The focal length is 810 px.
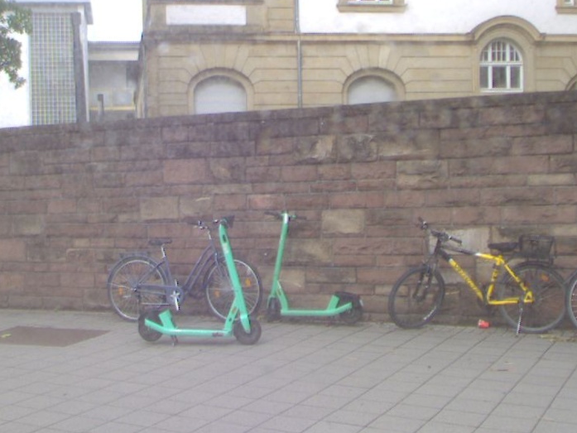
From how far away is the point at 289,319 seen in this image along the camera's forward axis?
8.93 meters

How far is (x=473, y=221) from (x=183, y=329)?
10.3 feet

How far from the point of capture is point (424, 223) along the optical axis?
8583 millimetres

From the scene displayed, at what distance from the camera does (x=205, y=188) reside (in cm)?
932

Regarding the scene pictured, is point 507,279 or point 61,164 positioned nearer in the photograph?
point 507,279

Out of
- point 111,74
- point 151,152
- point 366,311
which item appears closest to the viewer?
point 366,311

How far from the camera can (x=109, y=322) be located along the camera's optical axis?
8978 millimetres

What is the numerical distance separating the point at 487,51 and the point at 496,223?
18472 mm

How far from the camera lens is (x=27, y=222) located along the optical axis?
10057 millimetres

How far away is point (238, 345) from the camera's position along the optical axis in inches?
298

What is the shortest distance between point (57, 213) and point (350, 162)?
3.75 metres

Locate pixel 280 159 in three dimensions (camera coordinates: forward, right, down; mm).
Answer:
(9047, -113, -611)

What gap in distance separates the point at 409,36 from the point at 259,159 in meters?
16.9

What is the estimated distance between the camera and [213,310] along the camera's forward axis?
878cm

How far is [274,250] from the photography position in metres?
9.07

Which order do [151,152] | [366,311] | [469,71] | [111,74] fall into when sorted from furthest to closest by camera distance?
[111,74]
[469,71]
[151,152]
[366,311]

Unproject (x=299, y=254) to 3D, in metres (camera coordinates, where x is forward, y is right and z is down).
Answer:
(8.99, 0.10, 0.40)

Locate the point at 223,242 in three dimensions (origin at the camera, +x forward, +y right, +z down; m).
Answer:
(7.57, -0.62, 0.24)

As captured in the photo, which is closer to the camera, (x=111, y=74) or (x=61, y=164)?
(x=61, y=164)

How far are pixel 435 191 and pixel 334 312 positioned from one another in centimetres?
159

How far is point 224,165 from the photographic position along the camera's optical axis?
9.26 meters

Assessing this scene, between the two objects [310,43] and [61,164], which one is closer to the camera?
[61,164]

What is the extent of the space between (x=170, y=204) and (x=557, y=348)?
4.43 meters
